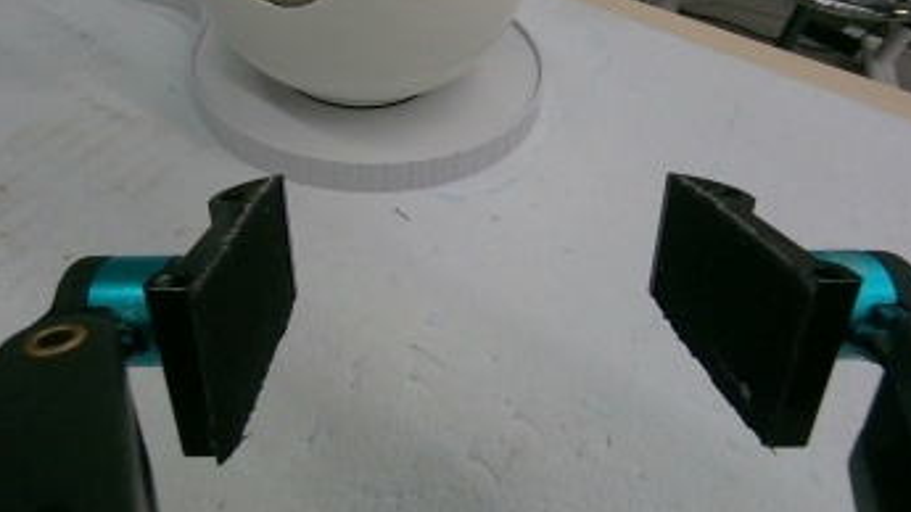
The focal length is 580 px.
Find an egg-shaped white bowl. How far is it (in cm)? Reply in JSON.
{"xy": [378, 40], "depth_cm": 19.4}
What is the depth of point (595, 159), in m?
0.257
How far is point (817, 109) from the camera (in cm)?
29.8
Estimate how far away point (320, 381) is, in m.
0.175
